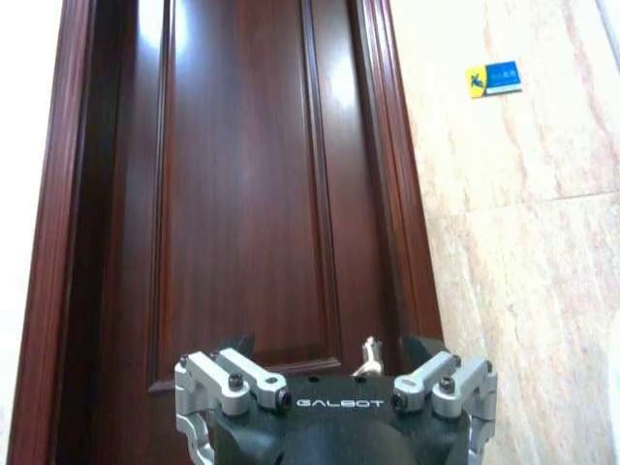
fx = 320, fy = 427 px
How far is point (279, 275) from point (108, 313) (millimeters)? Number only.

407

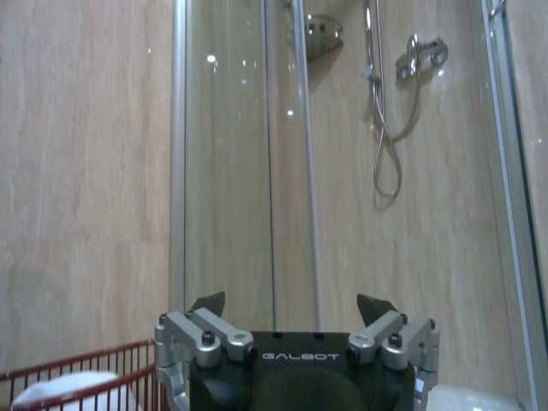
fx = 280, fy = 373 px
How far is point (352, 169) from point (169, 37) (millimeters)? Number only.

926

